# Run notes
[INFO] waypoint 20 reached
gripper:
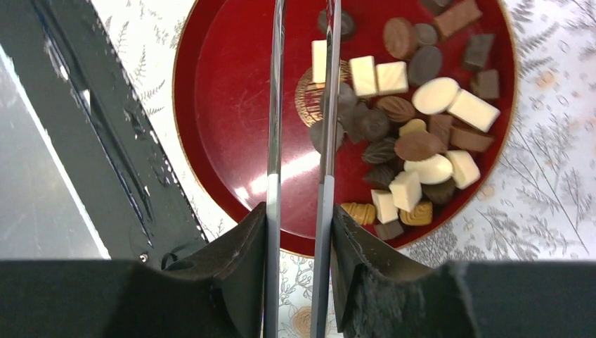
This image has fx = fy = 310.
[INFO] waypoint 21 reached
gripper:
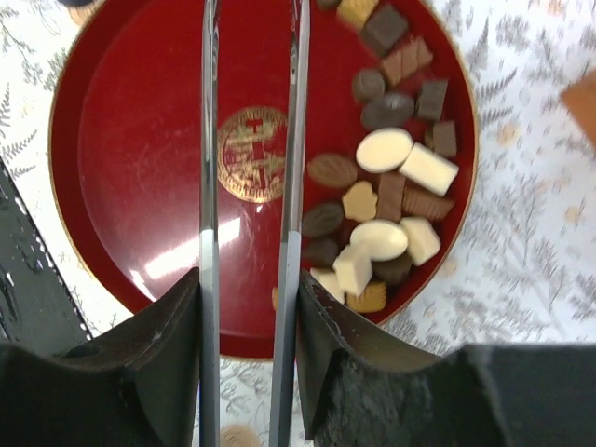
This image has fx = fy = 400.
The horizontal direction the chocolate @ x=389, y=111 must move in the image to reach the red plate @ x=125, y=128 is left.
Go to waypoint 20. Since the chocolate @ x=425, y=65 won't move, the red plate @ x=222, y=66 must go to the right in the image to meet it.
